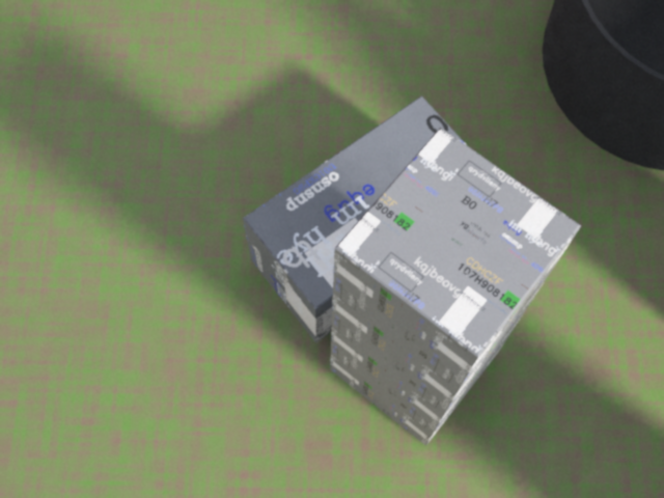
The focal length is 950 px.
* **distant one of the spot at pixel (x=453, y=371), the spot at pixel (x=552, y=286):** the spot at pixel (x=552, y=286)
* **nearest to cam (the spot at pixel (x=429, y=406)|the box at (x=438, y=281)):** the box at (x=438, y=281)
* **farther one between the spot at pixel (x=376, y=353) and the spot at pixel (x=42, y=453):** the spot at pixel (x=42, y=453)
